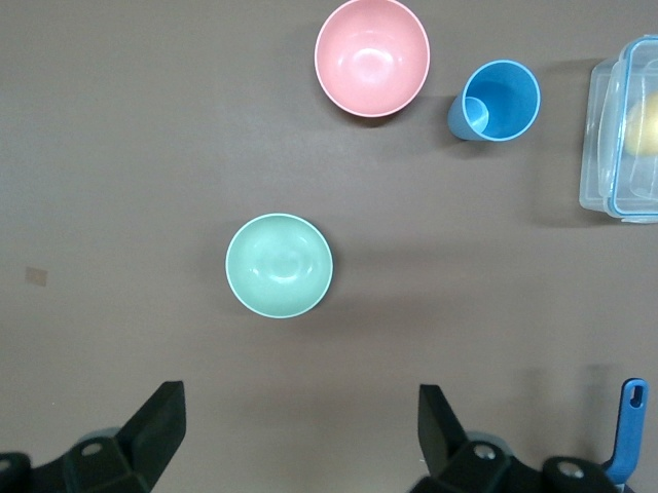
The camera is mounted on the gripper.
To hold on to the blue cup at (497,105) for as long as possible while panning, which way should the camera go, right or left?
right
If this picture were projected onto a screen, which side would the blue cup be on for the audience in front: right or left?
right
